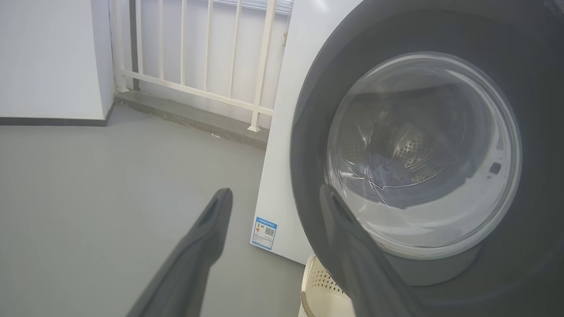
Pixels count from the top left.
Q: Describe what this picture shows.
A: A gripper with two dark fingers is in front of a white front-loading washing machine on a grey floor, with a white railing behind and a light-coloured basket below.
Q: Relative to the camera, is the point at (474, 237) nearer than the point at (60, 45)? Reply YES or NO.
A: YES.
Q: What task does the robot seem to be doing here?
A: Possibly doing laundry
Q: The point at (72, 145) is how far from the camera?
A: 1.044 metres.
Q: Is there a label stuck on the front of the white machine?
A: Yes, there is a blue and white label near its bottom corner.
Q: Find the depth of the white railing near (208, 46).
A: 1.209 metres.
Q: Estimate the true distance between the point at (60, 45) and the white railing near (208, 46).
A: 0.724 metres.
